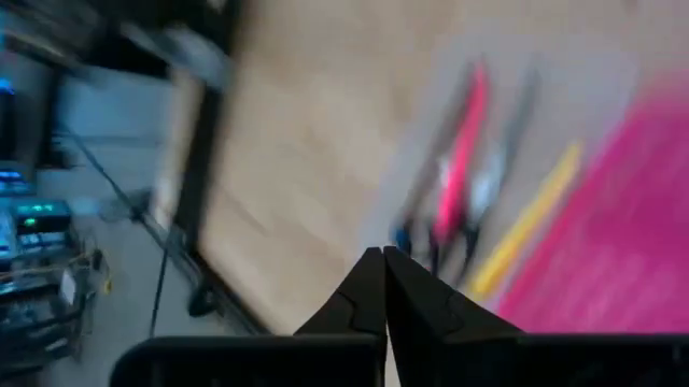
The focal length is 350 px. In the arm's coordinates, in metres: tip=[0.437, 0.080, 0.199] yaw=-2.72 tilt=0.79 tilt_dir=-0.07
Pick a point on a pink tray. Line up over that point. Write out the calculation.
Pink tray: pixel (601, 283)
Going straight down, the gripper lands at: (539, 221)
Error right in the image ≈ 0.038 m
Error up in the image ≈ -0.041 m
Image right, in the arm's axes = (cos(yaw), sin(yaw)) = (cos(-2.72), sin(-2.72)) = (-0.912, -0.409)
Image up, in the arm's axes = (-sin(yaw), cos(yaw)) = (0.409, -0.912)
Move = error right * image right + error up * image up = 0.038 * (-0.912, -0.409) + (-0.041) * (0.409, -0.912) = (-0.051, 0.022) m
Goal = tip + move = (0.437, 0.080) + (-0.051, 0.022) = (0.386, 0.102) m
Length of the move = sqrt((-0.051)^2 + 0.022^2) = 0.056 m
Lined up before the move (within 0.02 m)? 0.056 >= 0.02, so no
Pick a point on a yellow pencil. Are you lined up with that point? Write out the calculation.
Yellow pencil: pixel (489, 277)
Going straight down, the gripper lands at: (539, 221)
Error right in the image ≈ -0.037 m
Error up in the image ≈ -0.047 m
Image right, in the arm's axes = (cos(yaw), sin(yaw)) = (cos(-2.72), sin(-2.72)) = (-0.912, -0.409)
Image up, in the arm's axes = (-sin(yaw), cos(yaw)) = (0.409, -0.912)
Move = error right * image right + error up * image up = -0.037 * (-0.912, -0.409) + (-0.047) * (0.409, -0.912) = (0.015, 0.058) m
Goal = tip + move = (0.437, 0.080) + (0.015, 0.058) = (0.452, 0.138) m
Length of the move = sqrt(0.015^2 + 0.058^2) = 0.060 m
Lined up (within 0.02 m)? 0.060 >= 0.02, so no
